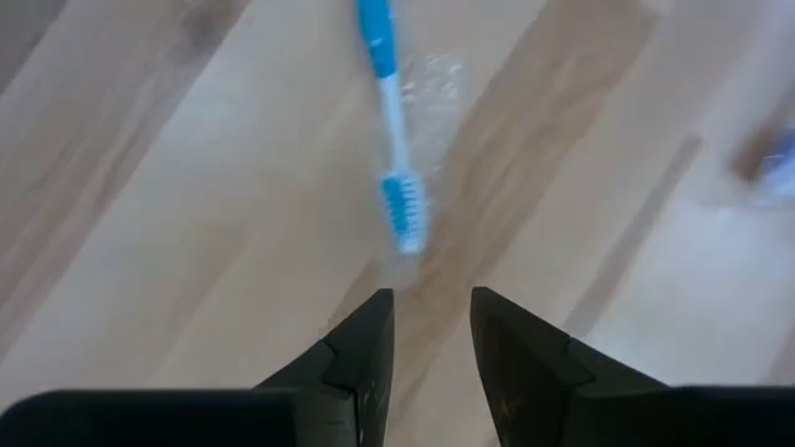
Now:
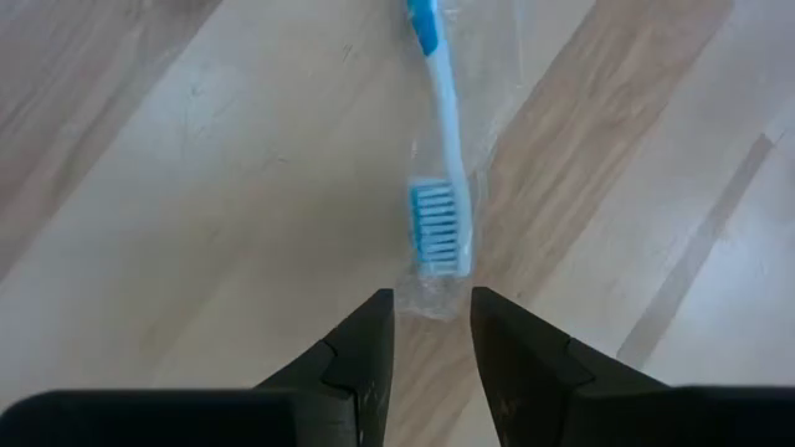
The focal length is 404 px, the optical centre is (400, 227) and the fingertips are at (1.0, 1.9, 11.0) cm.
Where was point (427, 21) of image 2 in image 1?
[385, 53]
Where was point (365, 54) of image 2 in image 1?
[340, 79]
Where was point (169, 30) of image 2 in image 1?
[177, 76]
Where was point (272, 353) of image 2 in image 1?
[269, 334]
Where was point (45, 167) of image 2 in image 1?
[90, 187]
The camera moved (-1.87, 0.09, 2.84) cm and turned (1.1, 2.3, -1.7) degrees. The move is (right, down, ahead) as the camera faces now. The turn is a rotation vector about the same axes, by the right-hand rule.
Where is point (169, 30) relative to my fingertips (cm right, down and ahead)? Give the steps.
Match in image 1: (177, 76)
Lens distortion: small
With the camera's turn undone = (177, 76) rotated by (-1.1, -2.3, 1.7) degrees = (162, 75)
Shift in y = 75 - 30 = 45 px
Pixels from centre = 75 - 227 = -152 px
Depth = (focal length * move down - pixels from centre * move ahead) / shift = (404 * 0.09 - (-152) * 2.84) / 45 = (36.36 - (-431.68)) / 45 = 468.04 / 45 = 10.4 cm
Right of the camera = (x - centre x) * depth / focal length = (169 - 400) * 10.4 / 404 = -5.9 cm
Down from the camera = (y - centre y) * depth / focal length = (30 - 227) * 10.4 / 404 = -5.1 cm
From the fingertips = (right, down, depth) - fingertips = (-5.9, -5.1, 10.4) - (1.0, 1.9, 11.0) = (-6.9, -7.0, -0.6) cm
Would the fingertips close on that exact spot? no
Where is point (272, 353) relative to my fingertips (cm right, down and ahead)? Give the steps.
Match in image 1: (269, 334)
Lens distortion: small
With the camera's turn undone = (269, 334) rotated by (-1.1, -2.3, 1.7) degrees = (247, 340)
Shift in x = 247 - 272 = -25 px
Pixels from centre = 247 - 400 = -153 px
Depth = (focal length * move right - pixels from centre * move ahead) / shift = (404 * (-1.87) - (-153) * 2.84) / (-25) = (-755.48 - (-434.52)) / (-25) = -320.96 / (-25) = 12.8 cm
Right of the camera = (x - centre x) * depth / focal length = (272 - 400) * 12.8 / 404 = -4.1 cm
Down from the camera = (y - centre y) * depth / focal length = (353 - 227) * 12.8 / 404 = 4.0 cm
From the fingertips = (right, down, depth) - fingertips = (-4.1, 4.0, 12.8) - (1.0, 1.9, 11.0) = (-5.1, 2.1, 1.8) cm
Would the fingertips close on that exact spot? no
